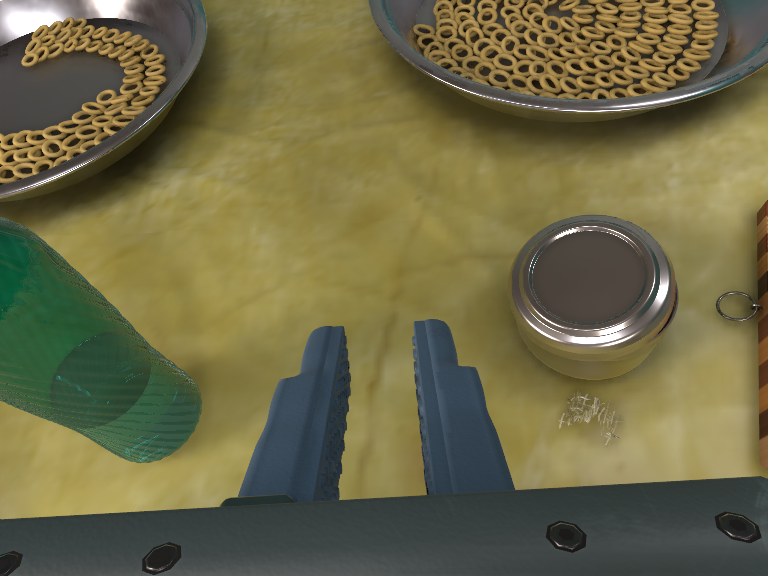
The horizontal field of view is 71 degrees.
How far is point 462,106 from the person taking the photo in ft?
1.861

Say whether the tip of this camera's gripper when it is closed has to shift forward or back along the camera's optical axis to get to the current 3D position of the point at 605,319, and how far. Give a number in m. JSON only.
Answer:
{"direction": "forward", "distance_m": 0.179}

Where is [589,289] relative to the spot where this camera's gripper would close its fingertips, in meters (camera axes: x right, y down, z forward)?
(0.137, -0.018, 0.191)

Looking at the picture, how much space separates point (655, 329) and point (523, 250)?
10.2 cm

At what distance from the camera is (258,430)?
15.88 inches

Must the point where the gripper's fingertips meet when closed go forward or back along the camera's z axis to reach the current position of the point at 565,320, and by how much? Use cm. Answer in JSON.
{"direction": "forward", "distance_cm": 18.8}

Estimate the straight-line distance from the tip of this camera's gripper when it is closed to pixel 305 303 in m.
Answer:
0.304

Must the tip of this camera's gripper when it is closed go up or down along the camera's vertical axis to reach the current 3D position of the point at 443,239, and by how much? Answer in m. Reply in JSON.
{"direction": "up", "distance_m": 0.063}

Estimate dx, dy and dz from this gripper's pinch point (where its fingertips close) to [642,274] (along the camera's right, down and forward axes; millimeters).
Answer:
(169, -28, 184)

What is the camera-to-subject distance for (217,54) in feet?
2.164

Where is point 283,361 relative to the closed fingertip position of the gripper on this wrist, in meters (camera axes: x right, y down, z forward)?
(-0.080, 0.040, 0.267)

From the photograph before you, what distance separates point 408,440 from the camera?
1.279 ft

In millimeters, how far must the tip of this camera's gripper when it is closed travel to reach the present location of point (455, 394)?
47

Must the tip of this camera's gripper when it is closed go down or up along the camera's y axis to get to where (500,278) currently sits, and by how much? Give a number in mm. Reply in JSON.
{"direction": "up", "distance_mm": 28}

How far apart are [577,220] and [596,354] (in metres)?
0.100

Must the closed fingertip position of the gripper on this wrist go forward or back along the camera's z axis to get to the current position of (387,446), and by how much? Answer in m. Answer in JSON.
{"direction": "forward", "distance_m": 0.226}

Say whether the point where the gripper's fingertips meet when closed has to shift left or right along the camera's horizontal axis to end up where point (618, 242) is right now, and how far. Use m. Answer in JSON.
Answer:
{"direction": "right", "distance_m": 0.160}

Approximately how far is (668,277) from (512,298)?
99 mm

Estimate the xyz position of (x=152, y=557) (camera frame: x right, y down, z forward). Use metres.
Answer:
(-0.029, 0.034, 0.067)

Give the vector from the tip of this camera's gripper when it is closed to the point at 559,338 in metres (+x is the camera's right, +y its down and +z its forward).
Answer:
(0.116, 0.014, 0.186)
